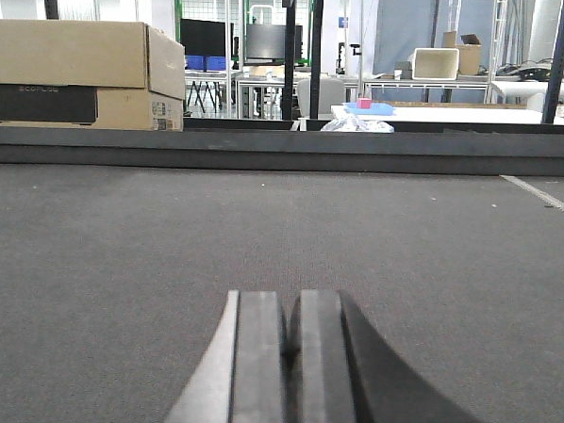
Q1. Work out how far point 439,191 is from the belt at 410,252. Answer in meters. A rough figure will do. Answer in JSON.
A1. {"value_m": 0.28}

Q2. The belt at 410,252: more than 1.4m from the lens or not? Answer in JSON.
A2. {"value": false}

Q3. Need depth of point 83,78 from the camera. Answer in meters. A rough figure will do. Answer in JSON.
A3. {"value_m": 0.95}

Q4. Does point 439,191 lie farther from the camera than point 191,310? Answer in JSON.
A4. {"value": true}

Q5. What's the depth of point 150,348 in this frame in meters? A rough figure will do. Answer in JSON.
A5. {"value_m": 0.40}

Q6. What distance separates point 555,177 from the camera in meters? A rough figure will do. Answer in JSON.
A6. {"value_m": 0.90}

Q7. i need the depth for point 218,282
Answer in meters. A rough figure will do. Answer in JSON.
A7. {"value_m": 0.50}

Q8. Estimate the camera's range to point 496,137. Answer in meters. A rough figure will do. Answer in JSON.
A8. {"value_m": 0.92}

